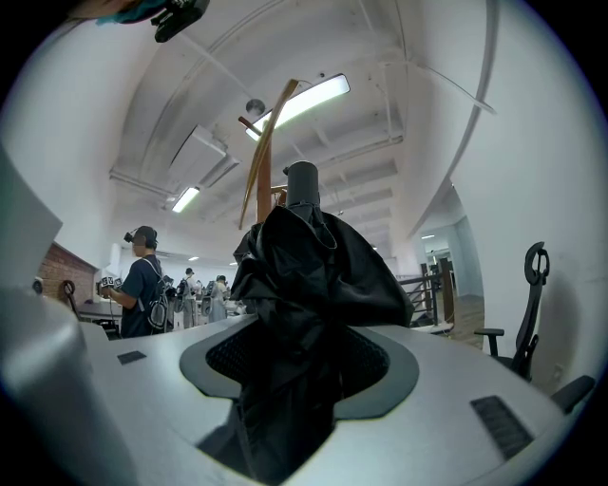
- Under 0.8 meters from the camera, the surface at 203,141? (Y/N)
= N
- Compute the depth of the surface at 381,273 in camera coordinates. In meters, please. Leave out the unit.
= 0.097
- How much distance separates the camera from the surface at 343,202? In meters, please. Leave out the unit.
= 4.052
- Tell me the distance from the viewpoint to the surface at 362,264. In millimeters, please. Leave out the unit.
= 100
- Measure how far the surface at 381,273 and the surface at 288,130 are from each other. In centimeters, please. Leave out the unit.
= 253.0
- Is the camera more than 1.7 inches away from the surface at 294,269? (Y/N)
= Y
